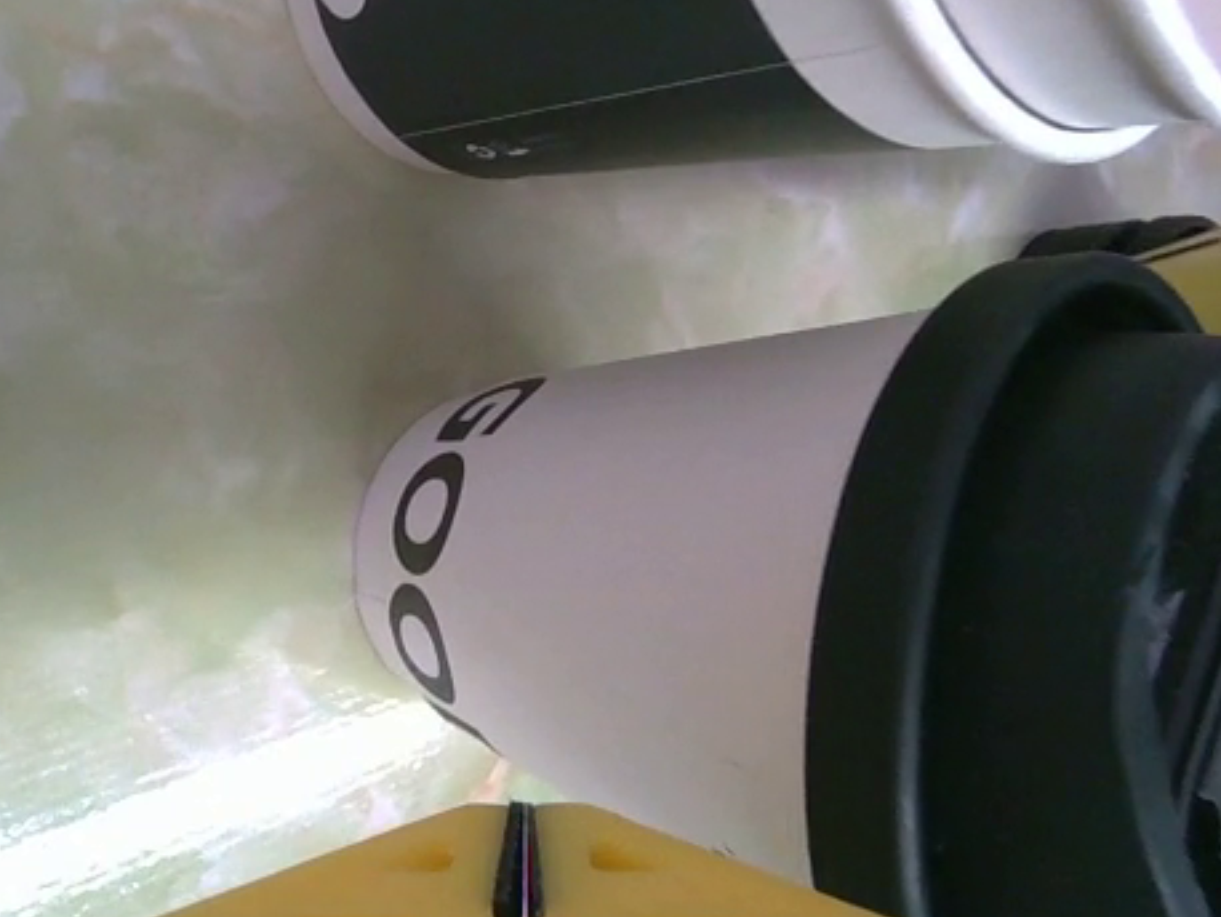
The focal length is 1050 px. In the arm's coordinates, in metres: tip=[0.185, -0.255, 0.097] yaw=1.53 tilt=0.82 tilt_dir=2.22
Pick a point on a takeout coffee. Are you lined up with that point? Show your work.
Takeout coffee: pixel (673, 622)
Where the gripper would land, going straight down: (176, 639)
Gap right in the picture ≈ 0.017 m
Gap up in the picture ≈ 0.014 m
Picture right, in the arm's axes = (cos(yaw), sin(yaw)) = (cos(1.53), sin(1.53)) = (0.041, 0.999)
Picture up, in the arm's axes = (-sin(yaw), cos(yaw)) = (-0.999, 0.041)
Move = gap right × picture right + gap up × picture up = 0.017 × (0.041, 0.999) + 0.014 × (-0.999, 0.041) = (-0.013, 0.018) m
New position = tip + move = (0.185, -0.255) + (-0.013, 0.018) = (0.172, -0.237) m
Distance to move = √((-0.013)² + 0.018²) = 0.022 m
Lined up (within 0.02 m)? 0.022 ≥ 0.02, so no
